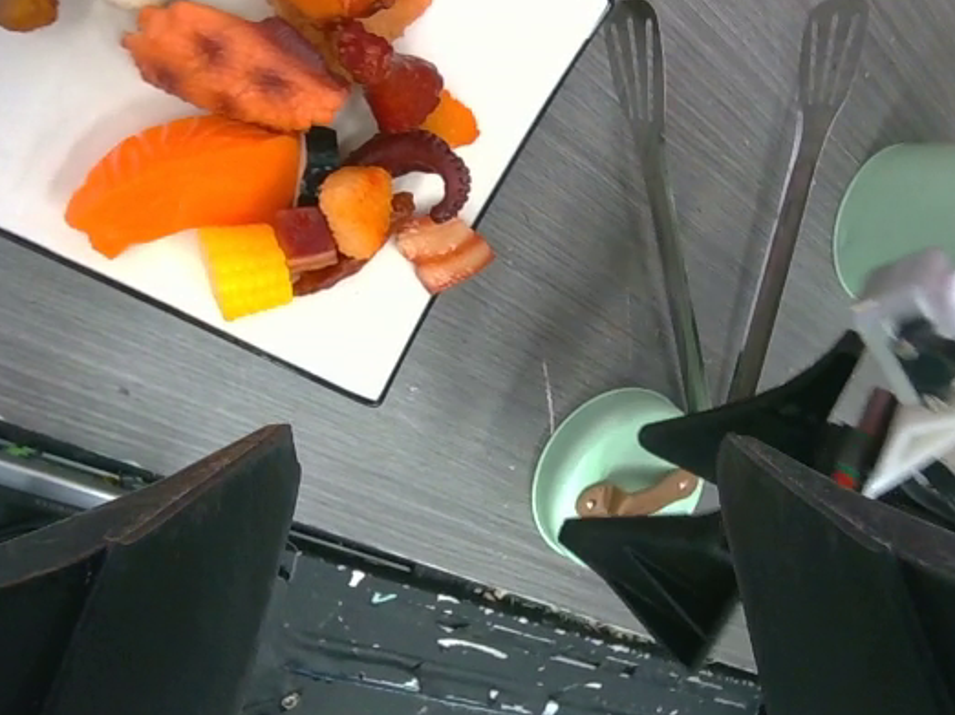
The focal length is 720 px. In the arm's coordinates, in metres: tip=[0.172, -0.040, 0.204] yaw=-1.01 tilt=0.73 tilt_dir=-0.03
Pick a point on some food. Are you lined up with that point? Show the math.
Food: at (193, 172)
Spot straight below the gripper: (321, 294)
Gap right in the picture ≈ -0.045 m
Gap up in the picture ≈ 0.049 m
Picture right, in the arm's axes = (cos(yaw), sin(yaw)) = (cos(-1.01), sin(-1.01)) = (0.532, -0.847)
Picture up, in the arm's axes = (-sin(yaw), cos(yaw)) = (0.847, 0.532)
Move = gap right * picture right + gap up * picture up = -0.045 * (0.532, -0.847) + 0.049 * (0.847, 0.532) = (0.018, 0.064) m
New position = tip + move = (0.172, -0.040) + (0.018, 0.064) = (0.190, 0.024) m
Distance to move = sqrt(0.018^2 + 0.064^2) = 0.066 m
Lined up (within 0.02 m)? 0.066 >= 0.02, so no
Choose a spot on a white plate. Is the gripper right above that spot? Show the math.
White plate: at (33, 105)
Spot straight below the gripper: (321, 294)
Gap right in the picture ≈ -0.092 m
Gap up in the picture ≈ 0.071 m
Picture right, in the arm's axes = (cos(yaw), sin(yaw)) = (cos(-1.01), sin(-1.01)) = (0.532, -0.847)
Picture up, in the arm's axes = (-sin(yaw), cos(yaw)) = (0.847, 0.532)
Move = gap right * picture right + gap up * picture up = -0.092 * (0.532, -0.847) + 0.071 * (0.847, 0.532) = (0.011, 0.116) m
New position = tip + move = (0.172, -0.040) + (0.011, 0.116) = (0.183, 0.076) m
Distance to move = sqrt(0.011^2 + 0.116^2) = 0.117 m
Lined up (within 0.02 m)? 0.117 >= 0.02, so no
